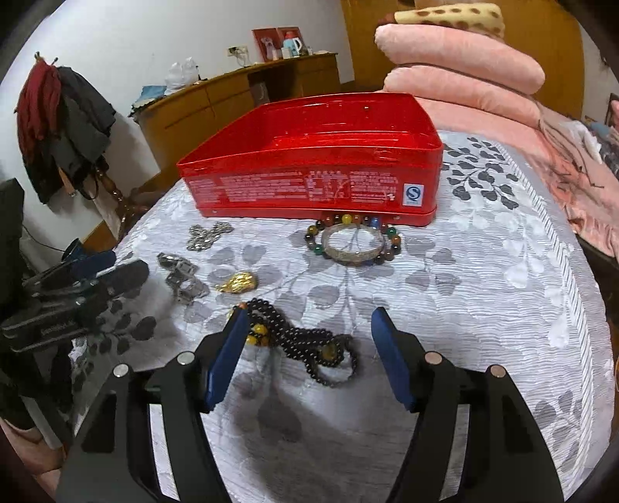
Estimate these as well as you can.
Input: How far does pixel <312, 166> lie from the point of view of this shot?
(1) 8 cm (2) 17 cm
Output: 2
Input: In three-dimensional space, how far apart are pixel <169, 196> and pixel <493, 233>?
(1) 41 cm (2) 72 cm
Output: 1
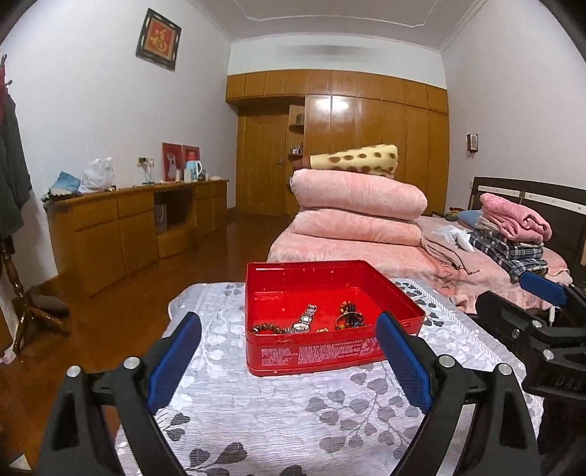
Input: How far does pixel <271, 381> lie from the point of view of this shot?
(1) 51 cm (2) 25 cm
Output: 2
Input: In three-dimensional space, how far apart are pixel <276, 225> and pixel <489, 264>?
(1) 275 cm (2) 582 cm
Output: 1
